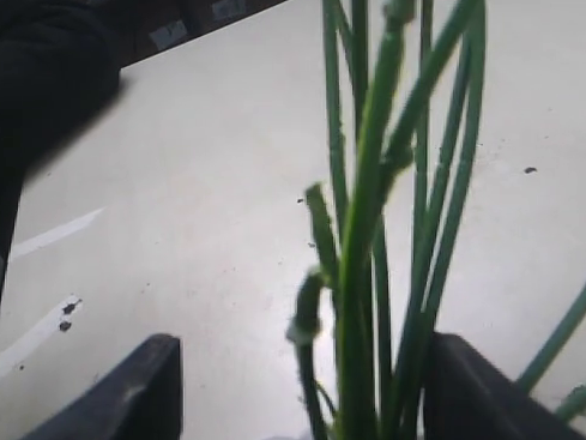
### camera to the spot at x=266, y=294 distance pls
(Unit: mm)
Close to 314 mm.

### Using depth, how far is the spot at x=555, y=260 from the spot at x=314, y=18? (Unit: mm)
508 mm or so.

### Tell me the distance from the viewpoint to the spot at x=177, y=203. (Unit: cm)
I'd estimate 43 cm.

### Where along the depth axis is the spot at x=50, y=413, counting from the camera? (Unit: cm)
I'd say 30 cm.

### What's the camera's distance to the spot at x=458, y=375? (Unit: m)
Around 0.10 m.

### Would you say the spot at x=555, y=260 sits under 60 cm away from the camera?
Yes.

